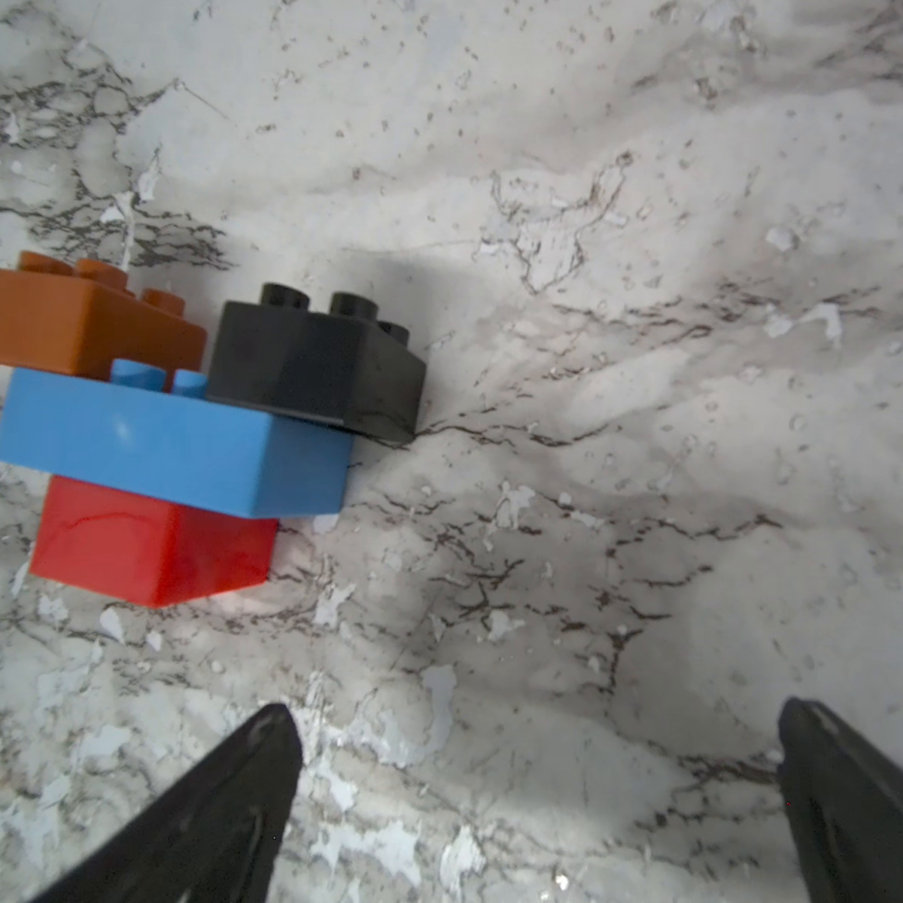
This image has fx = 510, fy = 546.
The blue brick at pixel 185,449 sits 8.4 centimeters from the gripper's fingertips.
Laterally, the orange brick at pixel 54,317 lies away from the gripper tips by 10.1 centimeters to the left.
The forward offset of the orange brick at pixel 54,317 from the gripper's fingertips along the tool axis is 4.3 centimeters.
To face the orange brick at pixel 54,317 head-on, the arm should shift in its camera frame up.
